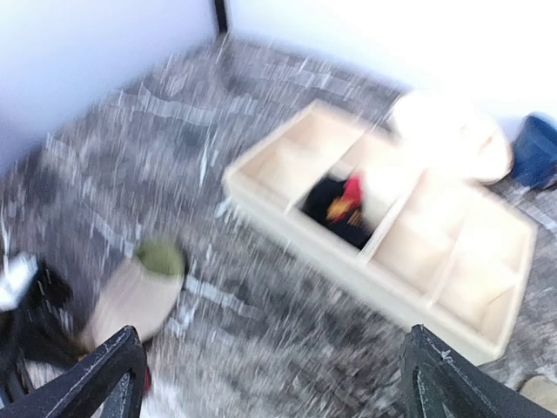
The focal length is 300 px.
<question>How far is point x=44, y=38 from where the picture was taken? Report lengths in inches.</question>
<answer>15.7 in</answer>
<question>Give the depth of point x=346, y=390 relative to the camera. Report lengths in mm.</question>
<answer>217 mm</answer>
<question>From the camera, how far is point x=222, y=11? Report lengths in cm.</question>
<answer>67.2 cm</answer>
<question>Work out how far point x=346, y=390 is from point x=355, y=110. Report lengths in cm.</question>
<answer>39.3 cm</answer>
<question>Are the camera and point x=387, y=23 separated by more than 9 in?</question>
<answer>yes</answer>
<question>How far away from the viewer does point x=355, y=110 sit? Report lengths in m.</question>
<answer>0.445 m</answer>
